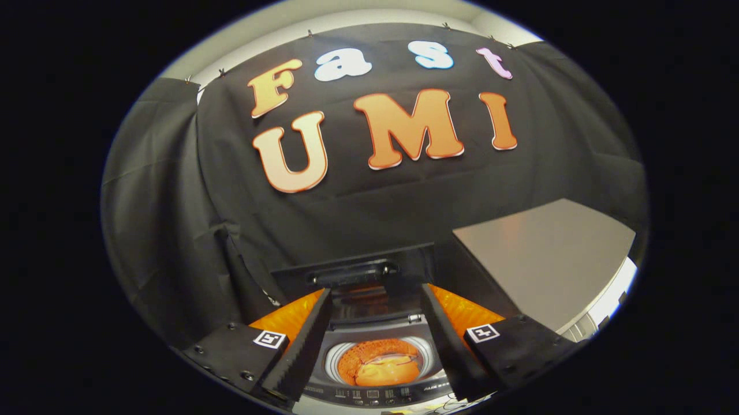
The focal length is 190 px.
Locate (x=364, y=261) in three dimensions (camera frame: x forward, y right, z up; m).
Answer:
(0.370, -0.019, -0.108)

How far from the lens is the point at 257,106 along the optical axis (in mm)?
584

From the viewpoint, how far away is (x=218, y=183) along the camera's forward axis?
620mm

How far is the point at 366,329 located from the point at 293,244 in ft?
1.776

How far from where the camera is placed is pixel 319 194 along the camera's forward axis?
0.693 meters

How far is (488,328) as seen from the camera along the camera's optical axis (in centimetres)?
6.4

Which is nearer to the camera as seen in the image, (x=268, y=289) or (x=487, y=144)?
(x=487, y=144)

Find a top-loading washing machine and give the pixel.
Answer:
(378, 395)

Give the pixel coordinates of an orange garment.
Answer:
(378,364)

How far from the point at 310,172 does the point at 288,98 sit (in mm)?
402

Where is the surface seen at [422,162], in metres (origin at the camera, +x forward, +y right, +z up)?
(0.646, 0.176, 0.218)

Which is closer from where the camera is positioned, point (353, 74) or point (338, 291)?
point (338, 291)

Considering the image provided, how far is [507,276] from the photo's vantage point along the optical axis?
202mm

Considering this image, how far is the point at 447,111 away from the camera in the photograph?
1.912 ft

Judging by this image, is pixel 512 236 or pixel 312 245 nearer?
pixel 512 236

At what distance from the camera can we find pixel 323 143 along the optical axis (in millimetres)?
628

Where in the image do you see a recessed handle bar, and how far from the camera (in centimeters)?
(353, 275), 36.8 centimeters

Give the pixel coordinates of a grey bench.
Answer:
(548,264)

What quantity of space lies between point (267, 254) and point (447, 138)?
0.962 m

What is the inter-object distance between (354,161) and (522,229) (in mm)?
569

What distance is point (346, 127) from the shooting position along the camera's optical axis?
61.0 cm
